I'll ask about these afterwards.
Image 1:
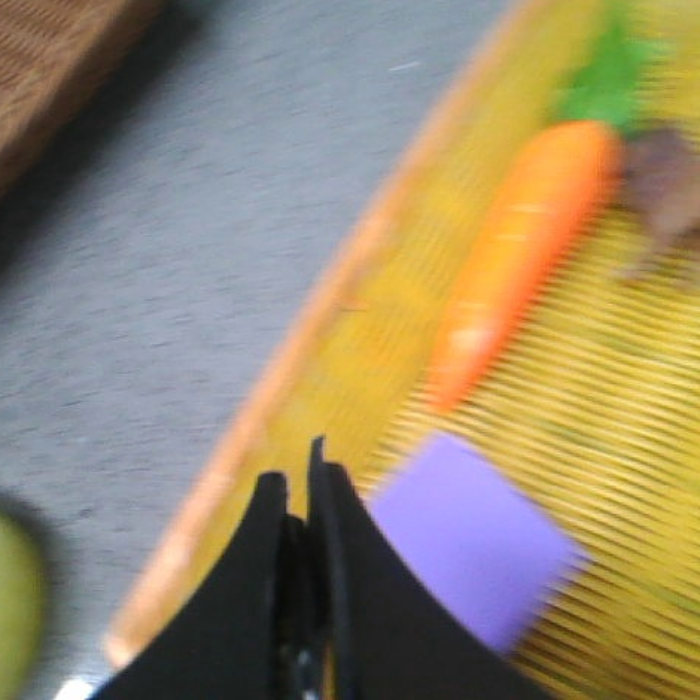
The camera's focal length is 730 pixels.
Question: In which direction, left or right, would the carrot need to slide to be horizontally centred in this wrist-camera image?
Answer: Left.

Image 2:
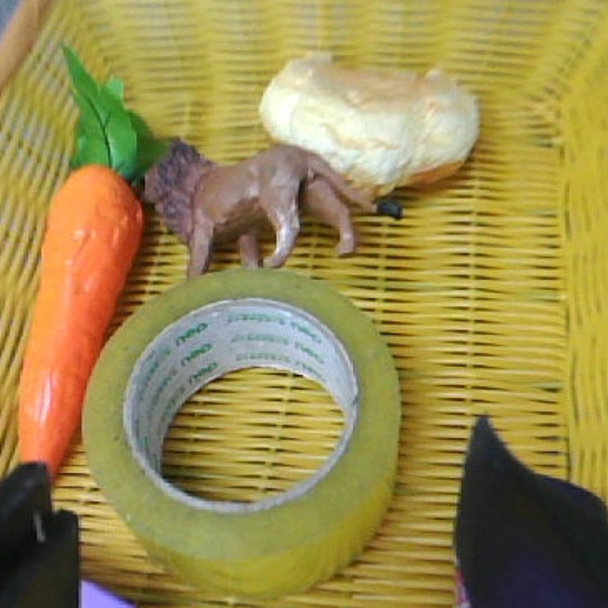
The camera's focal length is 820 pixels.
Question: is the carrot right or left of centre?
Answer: Left.

